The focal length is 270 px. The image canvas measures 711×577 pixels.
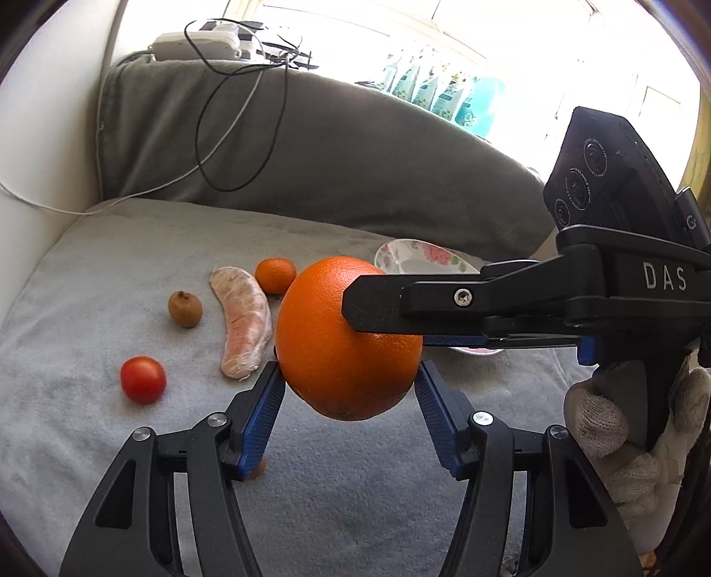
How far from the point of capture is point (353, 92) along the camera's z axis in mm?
267

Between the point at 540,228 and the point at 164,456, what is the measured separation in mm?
633

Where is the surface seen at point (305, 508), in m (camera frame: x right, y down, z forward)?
(-0.027, 0.124, 0.123)

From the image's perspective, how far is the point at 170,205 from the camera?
0.285 m

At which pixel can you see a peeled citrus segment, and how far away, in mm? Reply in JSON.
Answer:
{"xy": [245, 329], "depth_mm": 188}

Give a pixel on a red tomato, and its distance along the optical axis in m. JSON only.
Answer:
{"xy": [143, 380], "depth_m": 0.128}

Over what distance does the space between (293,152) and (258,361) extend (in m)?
0.262

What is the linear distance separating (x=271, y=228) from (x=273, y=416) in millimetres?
265

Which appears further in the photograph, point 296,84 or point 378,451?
point 296,84

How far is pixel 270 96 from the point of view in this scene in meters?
0.250

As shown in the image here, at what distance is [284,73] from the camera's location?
0.235 metres

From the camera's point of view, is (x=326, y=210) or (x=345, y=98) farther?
(x=326, y=210)

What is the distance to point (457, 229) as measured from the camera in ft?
1.457

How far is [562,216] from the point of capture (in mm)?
124

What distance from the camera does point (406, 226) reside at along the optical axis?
1.391ft

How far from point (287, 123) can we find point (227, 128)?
76 mm

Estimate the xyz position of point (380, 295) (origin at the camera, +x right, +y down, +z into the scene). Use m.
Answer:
(0.009, 0.000, 0.085)

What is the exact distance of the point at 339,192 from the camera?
0.365m

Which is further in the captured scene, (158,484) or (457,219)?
(457,219)
